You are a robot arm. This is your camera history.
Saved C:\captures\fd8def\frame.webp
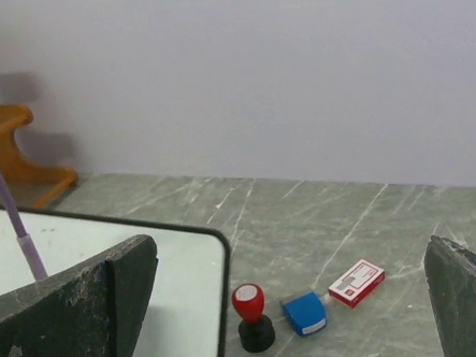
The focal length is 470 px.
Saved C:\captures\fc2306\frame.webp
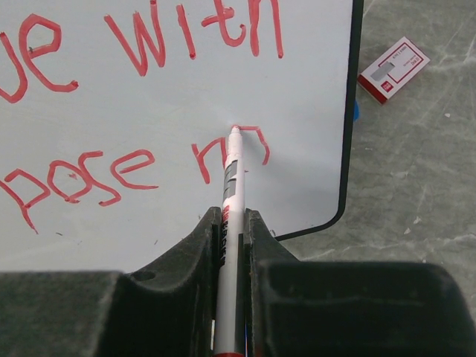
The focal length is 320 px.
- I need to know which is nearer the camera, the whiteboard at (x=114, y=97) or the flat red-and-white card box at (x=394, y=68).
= whiteboard
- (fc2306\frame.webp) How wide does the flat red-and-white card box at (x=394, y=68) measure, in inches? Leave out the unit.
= 1.5
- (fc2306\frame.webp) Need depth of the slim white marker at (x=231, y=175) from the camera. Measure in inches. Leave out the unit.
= 6.3
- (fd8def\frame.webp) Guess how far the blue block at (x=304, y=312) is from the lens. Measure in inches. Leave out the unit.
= 21.5
